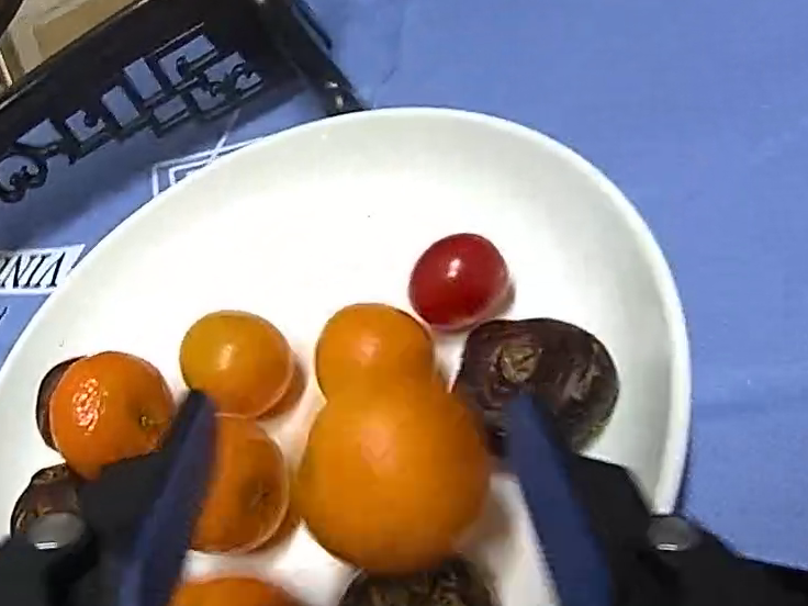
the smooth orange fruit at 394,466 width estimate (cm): 4.4
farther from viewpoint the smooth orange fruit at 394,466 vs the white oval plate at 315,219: white oval plate
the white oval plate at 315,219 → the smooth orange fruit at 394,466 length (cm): 15.2
